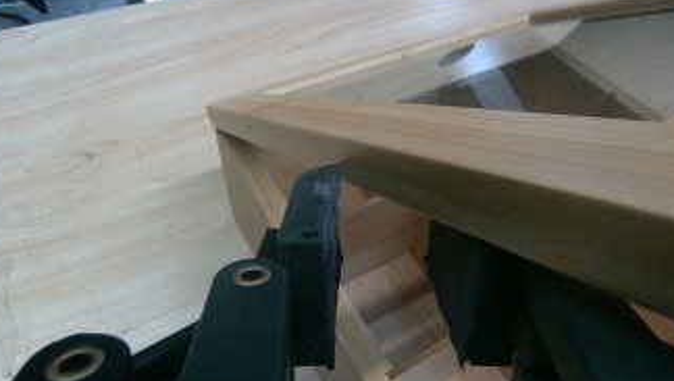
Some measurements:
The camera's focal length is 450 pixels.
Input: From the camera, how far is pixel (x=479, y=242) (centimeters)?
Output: 8.0 cm from the camera.
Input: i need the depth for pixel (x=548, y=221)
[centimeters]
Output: That's 6.4 cm.
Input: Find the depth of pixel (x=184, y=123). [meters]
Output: The camera is 0.343 m from pixel (x=184, y=123).
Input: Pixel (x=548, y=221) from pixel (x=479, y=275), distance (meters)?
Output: My estimate is 0.019 m.
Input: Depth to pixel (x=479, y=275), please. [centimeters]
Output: Somewhere near 7.9 cm.
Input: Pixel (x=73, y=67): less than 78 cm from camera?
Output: Yes
